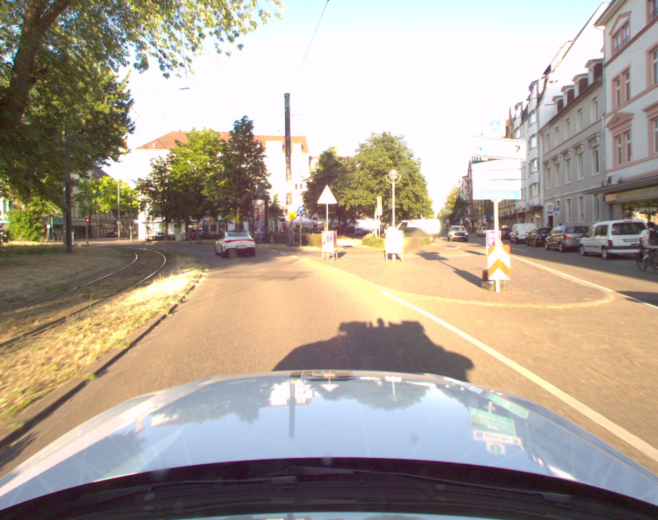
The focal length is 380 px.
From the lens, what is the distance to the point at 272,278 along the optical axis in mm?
12140

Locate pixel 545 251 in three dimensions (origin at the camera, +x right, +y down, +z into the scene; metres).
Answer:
(13.92, -0.63, 25.36)

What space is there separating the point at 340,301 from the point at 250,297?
2141 mm

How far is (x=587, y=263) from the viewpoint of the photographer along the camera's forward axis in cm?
1630

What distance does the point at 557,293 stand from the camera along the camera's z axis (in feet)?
28.1

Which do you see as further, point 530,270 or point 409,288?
point 530,270

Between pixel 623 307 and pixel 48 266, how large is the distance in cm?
1769

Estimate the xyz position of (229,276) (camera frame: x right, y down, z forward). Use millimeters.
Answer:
(-3418, 510, 12936)

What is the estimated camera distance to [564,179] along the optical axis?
35946mm

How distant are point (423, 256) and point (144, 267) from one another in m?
13.3

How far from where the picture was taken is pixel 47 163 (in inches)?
536

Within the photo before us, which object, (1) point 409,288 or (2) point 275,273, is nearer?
(1) point 409,288

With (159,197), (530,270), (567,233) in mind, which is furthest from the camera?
(159,197)

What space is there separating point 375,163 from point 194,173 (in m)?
24.2

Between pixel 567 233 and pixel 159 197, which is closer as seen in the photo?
pixel 567 233

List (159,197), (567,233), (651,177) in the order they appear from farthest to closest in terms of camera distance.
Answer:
1. (159,197)
2. (567,233)
3. (651,177)

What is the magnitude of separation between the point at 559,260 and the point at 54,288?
19.6m

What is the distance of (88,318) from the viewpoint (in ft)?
23.1

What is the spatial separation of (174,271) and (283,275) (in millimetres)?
4700

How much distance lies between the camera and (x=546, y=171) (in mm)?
41445

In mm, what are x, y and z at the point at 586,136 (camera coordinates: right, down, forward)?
(20424, -9787, 30529)

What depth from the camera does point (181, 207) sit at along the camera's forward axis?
146 ft

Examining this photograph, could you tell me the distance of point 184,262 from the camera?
1836 cm
